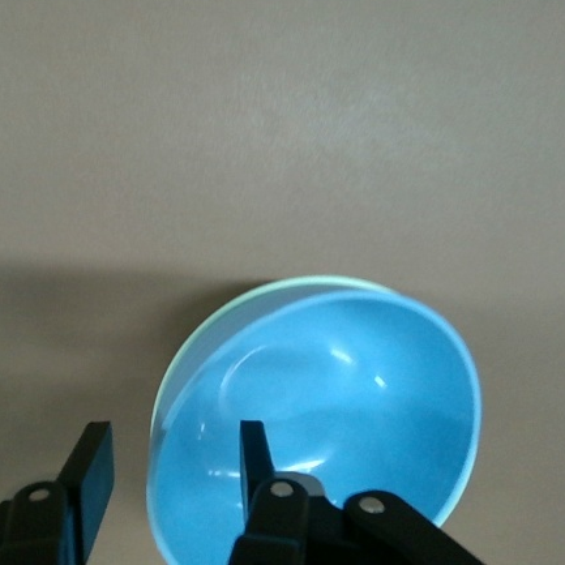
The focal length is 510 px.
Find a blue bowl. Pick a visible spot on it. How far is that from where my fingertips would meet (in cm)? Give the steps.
Where the fingertips would meet: at (175, 448), depth ≈ 16.4 cm
Blue bowl: at (358, 379), depth ≈ 23.6 cm
Forward = object depth − fingertip depth = 23.6 − 16.4 = 7.2 cm
Right of the fingertips ≈ 8.1 cm
Down from the fingertips ≈ -0.5 cm
Total distance = √(forward² + right² + down²) = √(7.2² + 8.1² + (-0.5)²) = 10.8 cm
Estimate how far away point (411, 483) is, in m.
0.211
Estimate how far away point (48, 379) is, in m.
0.252
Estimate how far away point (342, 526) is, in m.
0.109
